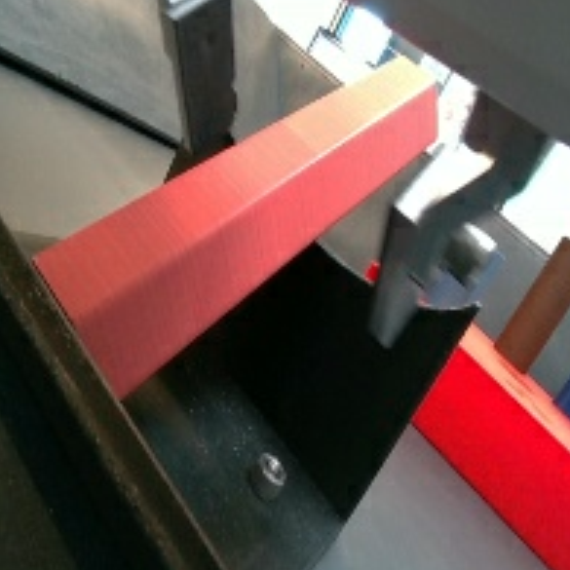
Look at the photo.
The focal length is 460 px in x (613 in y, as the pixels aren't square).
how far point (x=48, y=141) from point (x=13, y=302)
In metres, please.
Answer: 0.192 m
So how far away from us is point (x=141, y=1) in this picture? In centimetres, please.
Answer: 40.1 cm
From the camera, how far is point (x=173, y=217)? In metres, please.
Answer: 0.112 m
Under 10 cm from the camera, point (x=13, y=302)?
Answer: yes
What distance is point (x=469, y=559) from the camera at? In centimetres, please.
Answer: 21.1 cm
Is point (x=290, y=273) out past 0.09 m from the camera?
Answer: yes
